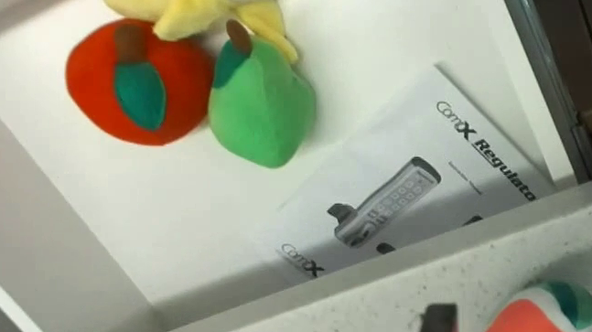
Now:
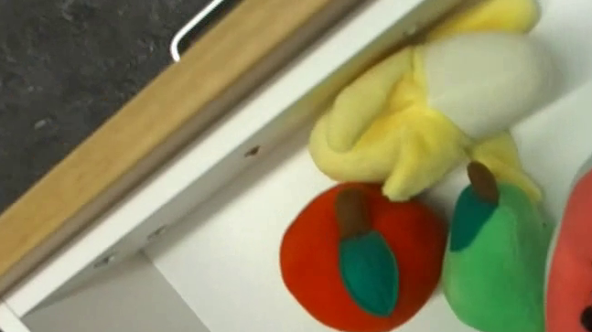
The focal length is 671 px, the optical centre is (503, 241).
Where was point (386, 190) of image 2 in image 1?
[156, 30]
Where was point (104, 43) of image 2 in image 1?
out of view
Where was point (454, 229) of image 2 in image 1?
[217, 70]
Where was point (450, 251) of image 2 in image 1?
[214, 87]
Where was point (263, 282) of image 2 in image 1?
[59, 93]
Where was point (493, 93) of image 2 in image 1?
out of view
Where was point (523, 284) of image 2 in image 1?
[268, 122]
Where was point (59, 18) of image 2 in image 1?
out of view
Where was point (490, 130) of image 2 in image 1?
out of view
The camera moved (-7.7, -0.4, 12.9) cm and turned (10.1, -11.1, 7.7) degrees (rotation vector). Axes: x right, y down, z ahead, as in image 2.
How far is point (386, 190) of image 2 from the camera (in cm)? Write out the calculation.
Match in image 1: (156, 30)
Lens distortion: small
Corrected for the turn = (156, 30) rotated by (-10.1, 11.1, -7.7) degrees = (301, 200)
Parallax in x = 301 − 386 = -85 px
Pixels from centre = 301 − 503 = -202 px
Depth = (focal length × move right − pixels from centre × move ahead) / parallax = (671 × (-7.7) − (-202) × 12.9) / (-85) = (-5166.7 − (-2605.8)) / (-85) = -2560.9 / (-85) = 30.1 cm
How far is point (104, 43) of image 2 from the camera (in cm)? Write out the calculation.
Match in image 1: out of view, so can't triangulate
Estimated depth ≈ 116.4 cm
